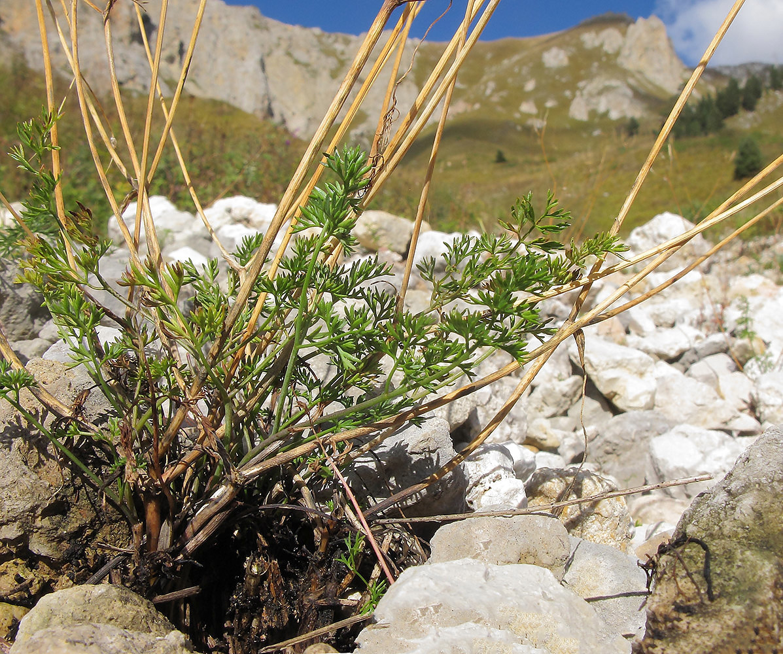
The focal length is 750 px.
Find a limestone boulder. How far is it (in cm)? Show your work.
Position in the image: (412, 469)
Edges: (352, 464), (465, 475)
Apparent span = sqrt((465 - 352)^2 + (475 - 464)^2) = 114 px
Real span: about 7.7 cm
Distance = focal length * real span / apparent span = 750 * 7.7 / 114 = 50.7 cm
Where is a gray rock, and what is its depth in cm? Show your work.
Position in the image: (93, 611)
Edges: (23, 619), (162, 615)
Apparent span = sqrt((162 - 23)^2 + (619 - 615)^2) = 139 px
Real span: about 7.1 cm
Distance = focal length * real span / apparent span = 750 * 7.1 / 139 = 38.3 cm
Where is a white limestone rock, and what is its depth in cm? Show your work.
Position in the image: (504, 542)
Edges: (430, 540), (568, 543)
Apparent span = sqrt((568 - 430)^2 + (543 - 540)^2) = 138 px
Real span: about 8.6 cm
Distance = focal length * real span / apparent span = 750 * 8.6 / 138 = 46.7 cm
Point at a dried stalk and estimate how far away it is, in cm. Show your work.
Position in the image: (551, 505)
Edges: (373, 522), (711, 477)
Apparent span = sqrt((711 - 373)^2 + (522 - 477)^2) = 341 px
Real span: about 19.3 cm
Distance = focal length * real span / apparent span = 750 * 19.3 / 341 = 42.4 cm
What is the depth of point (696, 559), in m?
0.39
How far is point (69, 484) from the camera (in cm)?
44.8
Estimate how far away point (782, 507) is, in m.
0.40
